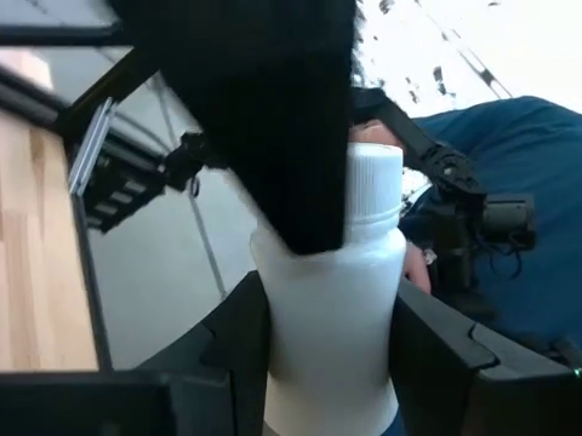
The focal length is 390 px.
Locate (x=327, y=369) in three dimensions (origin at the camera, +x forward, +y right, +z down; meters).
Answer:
(0.088, 0.008, 0.034)

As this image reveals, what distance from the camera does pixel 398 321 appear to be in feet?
0.29

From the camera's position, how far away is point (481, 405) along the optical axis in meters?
0.06

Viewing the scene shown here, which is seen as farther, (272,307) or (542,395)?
(272,307)

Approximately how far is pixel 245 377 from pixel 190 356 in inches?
0.47

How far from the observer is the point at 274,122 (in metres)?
0.07

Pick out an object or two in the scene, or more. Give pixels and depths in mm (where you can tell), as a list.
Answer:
- white pill bottle (330,302): 83 mm
- blue shirt (554,218)

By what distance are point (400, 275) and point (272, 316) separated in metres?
0.03

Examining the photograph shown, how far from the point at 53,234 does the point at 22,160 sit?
0.13 metres

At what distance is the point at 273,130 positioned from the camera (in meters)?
0.07

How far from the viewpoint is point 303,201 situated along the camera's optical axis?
2.92 inches

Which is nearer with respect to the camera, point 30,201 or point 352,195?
point 352,195

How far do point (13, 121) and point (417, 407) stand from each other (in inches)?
27.46

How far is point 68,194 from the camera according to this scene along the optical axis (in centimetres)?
58.9

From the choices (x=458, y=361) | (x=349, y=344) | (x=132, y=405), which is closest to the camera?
(x=132, y=405)

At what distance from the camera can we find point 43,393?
34 millimetres

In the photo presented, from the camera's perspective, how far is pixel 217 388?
51 mm

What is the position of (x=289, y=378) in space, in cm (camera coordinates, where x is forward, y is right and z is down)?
(9.3, 0.0, 3.8)
